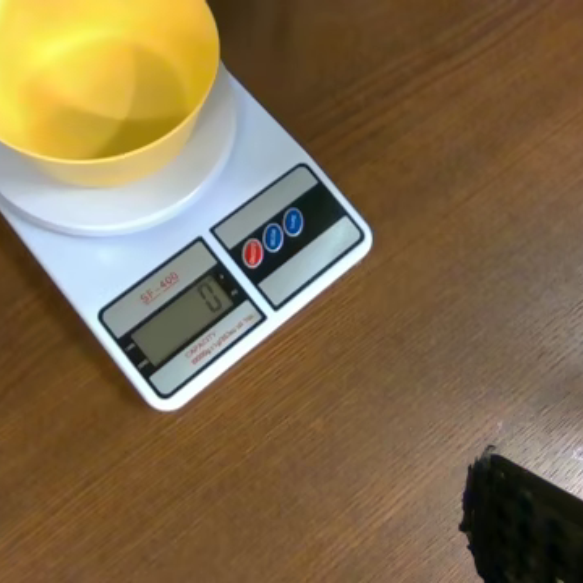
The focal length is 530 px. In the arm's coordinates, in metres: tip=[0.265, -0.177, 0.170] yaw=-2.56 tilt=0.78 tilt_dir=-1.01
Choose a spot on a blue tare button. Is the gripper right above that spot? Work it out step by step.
Blue tare button: pixel (295, 219)
Where the gripper would land: (218, 473)
Offset right in the picture ≈ 0.039 m
Offset up in the picture ≈ 0.132 m
Picture right, in the arm's axes = (cos(yaw), sin(yaw)) = (cos(-2.56), sin(-2.56)) = (-0.836, -0.549)
Picture up, in the arm's axes = (-sin(yaw), cos(yaw)) = (0.549, -0.836)
Move = offset right * picture right + offset up * picture up = 0.039 * (-0.836, -0.549) + 0.132 * (0.549, -0.836) = (0.040, -0.132) m
New position = tip + move = (0.265, -0.177) + (0.040, -0.132) = (0.305, -0.309) m
Length of the move = sqrt(0.040^2 + (-0.132)^2) = 0.138 m
Lined up (within 0.02 m)? 0.138 >= 0.02, so no
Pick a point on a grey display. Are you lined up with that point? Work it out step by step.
Grey display: pixel (201, 305)
Where the gripper would land: (218, 473)
Offset right in the picture ≈ -0.010 m
Offset up in the picture ≈ 0.083 m
Picture right, in the arm's axes = (cos(yaw), sin(yaw)) = (cos(-2.56), sin(-2.56)) = (-0.836, -0.549)
Picture up, in the arm's axes = (-sin(yaw), cos(yaw)) = (0.549, -0.836)
Move = offset right * picture right + offset up * picture up = -0.010 * (-0.836, -0.549) + 0.083 * (0.549, -0.836) = (0.054, -0.064) m
New position = tip + move = (0.265, -0.177) + (0.054, -0.064) = (0.319, -0.241) m
Length of the move = sqrt(0.054^2 + (-0.064)^2) = 0.084 m
Lined up (within 0.02 m)? 0.084 >= 0.02, so no
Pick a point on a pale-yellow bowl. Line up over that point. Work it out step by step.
Pale-yellow bowl: pixel (86, 73)
Where the gripper would land: (218, 473)
Offset right in the picture ≈ -0.075 m
Offset up in the picture ≈ 0.204 m
Picture right, in the arm's axes = (cos(yaw), sin(yaw)) = (cos(-2.56), sin(-2.56)) = (-0.836, -0.549)
Picture up, in the arm's axes = (-sin(yaw), cos(yaw)) = (0.549, -0.836)
Move = offset right * picture right + offset up * picture up = -0.075 * (-0.836, -0.549) + 0.204 * (0.549, -0.836) = (0.175, -0.129) m
New position = tip + move = (0.265, -0.177) + (0.175, -0.129) = (0.440, -0.306) m
Length of the move = sqrt(0.175^2 + (-0.129)^2) = 0.217 m
Lined up to begin with (within 0.02 m)? 0.217 >= 0.02, so no
